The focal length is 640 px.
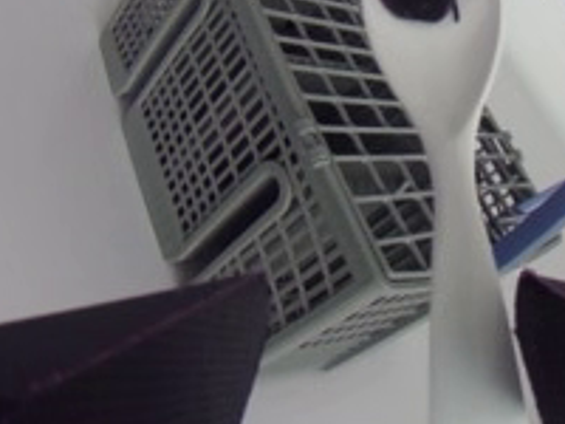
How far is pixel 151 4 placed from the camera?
31.8cm

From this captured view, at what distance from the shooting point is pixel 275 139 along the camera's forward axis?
247 millimetres

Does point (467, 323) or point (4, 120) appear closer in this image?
point (467, 323)

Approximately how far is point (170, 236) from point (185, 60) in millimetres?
82

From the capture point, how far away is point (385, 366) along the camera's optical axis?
36.0 cm

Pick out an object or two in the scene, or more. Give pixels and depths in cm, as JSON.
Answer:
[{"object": "basket", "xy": [275, 94], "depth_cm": 24.0}, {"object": "spoon", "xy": [470, 383], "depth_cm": 9.5}]

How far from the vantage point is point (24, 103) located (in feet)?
1.001

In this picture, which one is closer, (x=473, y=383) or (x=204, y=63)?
(x=473, y=383)

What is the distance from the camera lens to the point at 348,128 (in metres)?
0.242

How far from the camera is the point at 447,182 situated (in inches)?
4.08

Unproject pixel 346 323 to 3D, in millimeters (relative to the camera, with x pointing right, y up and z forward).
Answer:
(24, -44, 249)

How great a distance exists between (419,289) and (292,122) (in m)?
0.075

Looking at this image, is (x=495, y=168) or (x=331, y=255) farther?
(x=495, y=168)

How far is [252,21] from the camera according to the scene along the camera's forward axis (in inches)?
9.74

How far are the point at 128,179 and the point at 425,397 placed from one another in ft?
0.678

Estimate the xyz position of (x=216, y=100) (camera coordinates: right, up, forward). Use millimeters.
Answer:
(-30, 48, 278)

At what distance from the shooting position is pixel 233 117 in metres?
0.270

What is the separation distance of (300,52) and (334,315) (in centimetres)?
10.7
